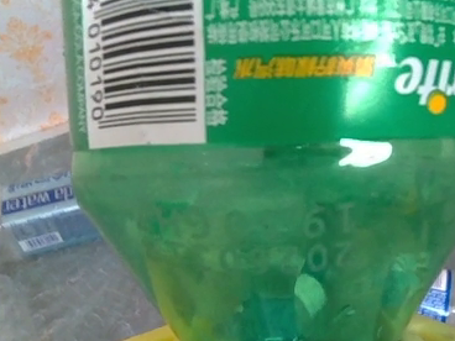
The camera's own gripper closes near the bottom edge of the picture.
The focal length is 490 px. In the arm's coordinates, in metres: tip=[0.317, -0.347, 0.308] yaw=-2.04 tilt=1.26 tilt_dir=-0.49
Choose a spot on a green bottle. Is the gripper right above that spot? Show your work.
Green bottle: at (280, 31)
Going straight down, the gripper lands at: (298, 339)
Gap right in the picture ≈ -0.005 m
Gap up in the picture ≈ 0.005 m
Picture right, in the arm's axes = (cos(yaw), sin(yaw)) = (cos(-2.04), sin(-2.04)) = (-0.452, -0.892)
Picture up, in the arm's axes = (-sin(yaw), cos(yaw)) = (0.892, -0.452)
Move = gap right × picture right + gap up × picture up = -0.005 × (-0.452, -0.892) + 0.005 × (0.892, -0.452) = (0.007, 0.002) m
Target = tip + move = (0.317, -0.347) + (0.007, 0.002) = (0.324, -0.345) m
Length of the move = √(0.007² + 0.002²) = 0.007 m
Lined up (within 0.02 m)? 0.007 < 0.02, so yes
